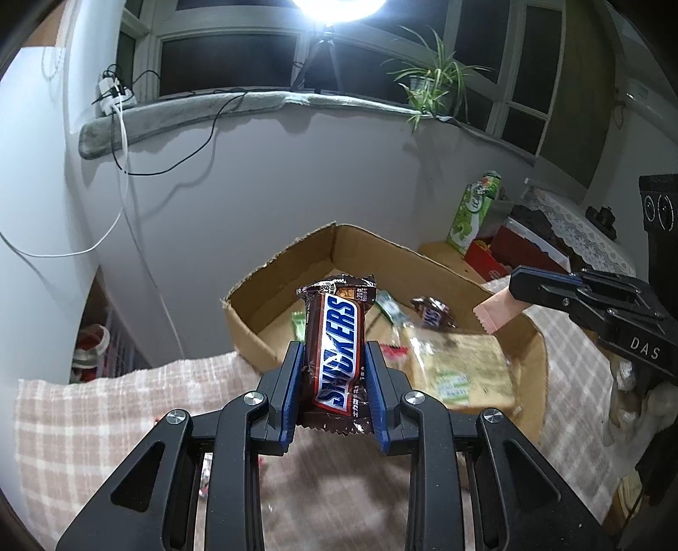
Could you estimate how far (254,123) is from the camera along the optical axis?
0.42 metres

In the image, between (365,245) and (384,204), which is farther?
(384,204)

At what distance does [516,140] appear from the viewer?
58.57 inches

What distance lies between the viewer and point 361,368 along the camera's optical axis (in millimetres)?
106

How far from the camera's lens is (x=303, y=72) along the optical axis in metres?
0.44

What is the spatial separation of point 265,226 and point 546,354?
1.898 feet

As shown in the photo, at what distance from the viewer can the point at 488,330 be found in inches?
6.01

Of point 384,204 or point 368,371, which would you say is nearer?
point 368,371

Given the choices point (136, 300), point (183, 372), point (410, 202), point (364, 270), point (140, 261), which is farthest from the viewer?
point (410, 202)

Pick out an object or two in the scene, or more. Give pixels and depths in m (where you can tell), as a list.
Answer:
- bench [84,424]
- green carton [474,212]: 0.785 m
- cardboard box [270,339]
- blurred bread packet [457,369]: 0.186 m
- thin pink wafer packet [495,312]: 0.147 m

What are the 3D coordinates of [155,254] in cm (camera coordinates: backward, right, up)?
(-49.7, -41.2, 6.3)

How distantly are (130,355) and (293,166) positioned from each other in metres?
0.69

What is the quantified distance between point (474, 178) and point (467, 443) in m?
0.94

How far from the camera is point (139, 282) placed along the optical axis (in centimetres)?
51.3

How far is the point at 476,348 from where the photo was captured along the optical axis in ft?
0.66

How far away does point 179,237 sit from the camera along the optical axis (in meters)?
0.50

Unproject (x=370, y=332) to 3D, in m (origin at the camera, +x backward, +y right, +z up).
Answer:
(-0.251, 0.035, -0.049)

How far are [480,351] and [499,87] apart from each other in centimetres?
221.9
